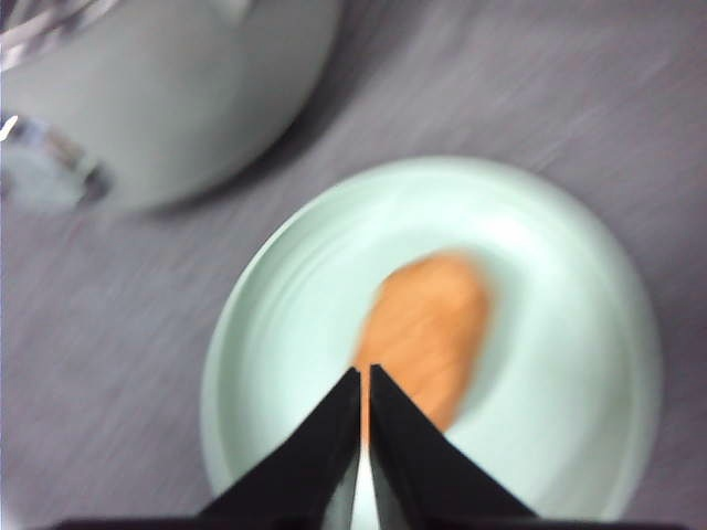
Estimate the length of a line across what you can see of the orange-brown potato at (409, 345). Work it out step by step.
Actual span: about 4.8 cm
Edges: (363, 332), (474, 365)
Span in pixels = sqrt((474 - 363)^2 + (365 - 332)^2) = 116 px
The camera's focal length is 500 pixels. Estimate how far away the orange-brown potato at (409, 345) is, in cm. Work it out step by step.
Depth = focal length * actual span / span in pixels = 500 * 4.8 / 116 = 20.7 cm
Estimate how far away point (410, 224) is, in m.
0.27
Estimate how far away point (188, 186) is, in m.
0.27
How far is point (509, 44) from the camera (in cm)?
29.8
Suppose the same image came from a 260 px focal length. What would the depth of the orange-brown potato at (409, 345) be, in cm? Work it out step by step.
Depth = focal length * actual span / span in pixels = 260 * 4.8 / 116 = 10.8 cm
